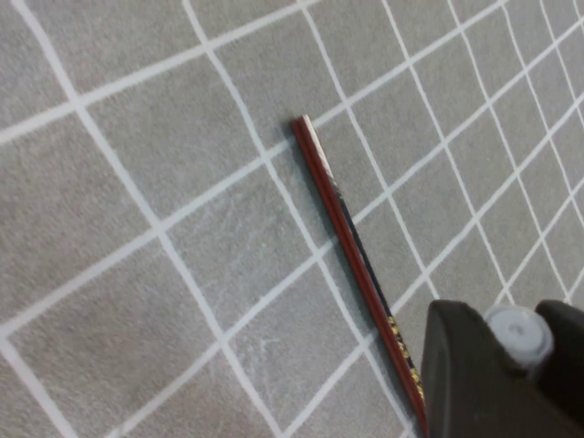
What's the 3D distance pixel (412, 142) to pixel (321, 26)? Measure in millimeters.
Answer:
63 millimeters
Find the distance between pixel (61, 198) and the camera. Measure in millimeters.
Answer:
143 millimeters
Pixel (119, 21) is how far from the camera? Measure in millimeters.
Answer:
158 millimeters
how far apart pixel (61, 198) and pixel (221, 413)
Measure in millimeters.
Answer:
76 millimeters
Which of pixel (412, 142) and pixel (440, 342) is at the greater distance from the camera?
Answer:
pixel (412, 142)
Measure pixel (464, 165) to pixel (119, 21), straight line. Measure in millimeters.
Answer:
165 millimeters
Camera-to-pixel (221, 413) range? Measure in millimeters.
Answer:
164 millimeters
What depth would a depth sensor at the camera report for pixel (321, 26)? Measure in millimeters.
Answer:
209 millimeters
